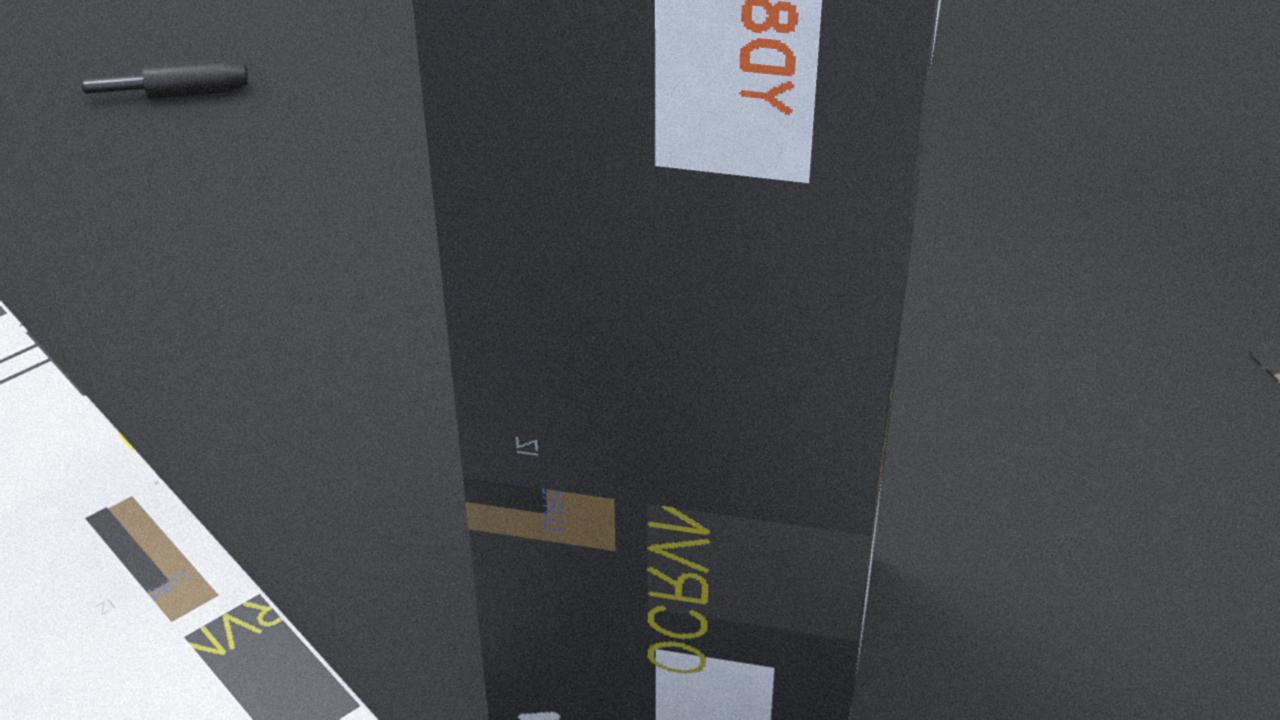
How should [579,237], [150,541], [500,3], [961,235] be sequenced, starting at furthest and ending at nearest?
[961,235] > [150,541] > [579,237] > [500,3]

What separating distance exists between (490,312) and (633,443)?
0.102ft

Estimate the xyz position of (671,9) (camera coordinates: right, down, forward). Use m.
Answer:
(0.004, -0.043, 0.210)

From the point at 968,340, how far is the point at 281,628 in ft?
0.588

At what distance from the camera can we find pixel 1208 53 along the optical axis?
0.511 meters

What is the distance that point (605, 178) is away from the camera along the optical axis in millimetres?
229

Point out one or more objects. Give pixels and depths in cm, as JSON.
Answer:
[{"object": "plug", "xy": [177, 79], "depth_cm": 49.0}]

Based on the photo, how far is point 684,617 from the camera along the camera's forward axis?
0.937 feet

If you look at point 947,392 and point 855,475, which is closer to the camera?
point 855,475

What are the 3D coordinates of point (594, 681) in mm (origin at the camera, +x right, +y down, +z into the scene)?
(-8, 57, 302)

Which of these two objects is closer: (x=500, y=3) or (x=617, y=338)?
(x=500, y=3)

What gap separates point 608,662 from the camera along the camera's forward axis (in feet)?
0.977

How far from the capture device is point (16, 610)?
1.099ft

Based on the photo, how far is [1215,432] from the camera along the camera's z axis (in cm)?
38.7

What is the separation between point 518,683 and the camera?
0.307 metres

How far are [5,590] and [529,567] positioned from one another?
0.396 ft

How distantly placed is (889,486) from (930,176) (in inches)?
4.74

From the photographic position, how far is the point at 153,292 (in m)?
0.428
